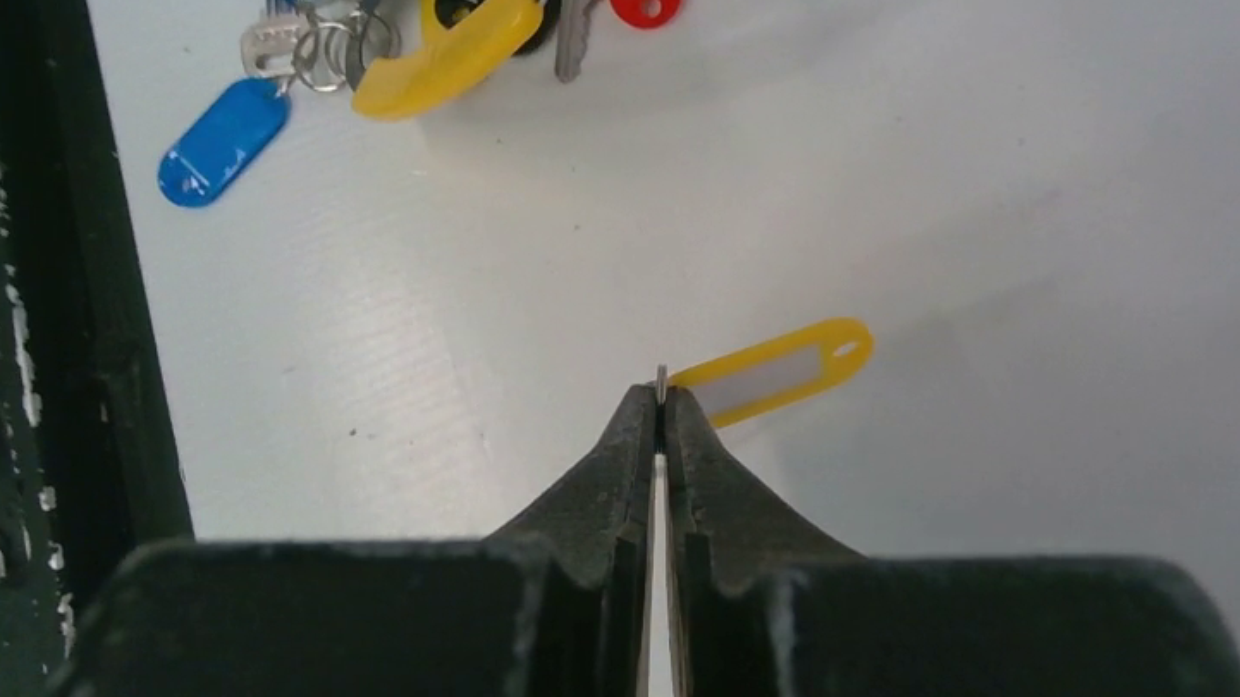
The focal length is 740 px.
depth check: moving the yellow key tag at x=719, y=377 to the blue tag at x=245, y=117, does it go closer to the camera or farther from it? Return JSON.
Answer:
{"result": "farther"}
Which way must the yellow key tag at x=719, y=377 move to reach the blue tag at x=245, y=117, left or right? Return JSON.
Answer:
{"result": "left"}
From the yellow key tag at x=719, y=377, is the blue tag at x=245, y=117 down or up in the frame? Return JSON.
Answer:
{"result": "up"}
